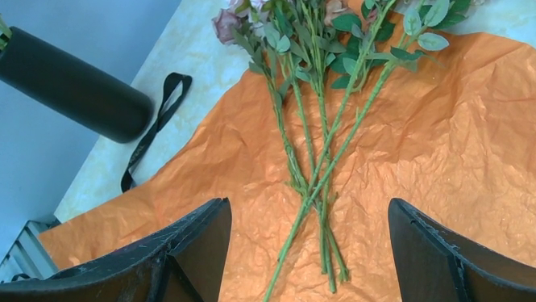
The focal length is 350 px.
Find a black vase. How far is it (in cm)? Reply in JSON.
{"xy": [37, 68], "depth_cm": 47.1}
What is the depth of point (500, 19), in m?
0.371
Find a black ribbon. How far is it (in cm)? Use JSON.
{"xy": [176, 78], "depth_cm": 59.6}
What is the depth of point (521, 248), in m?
0.280
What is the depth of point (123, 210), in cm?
49.3
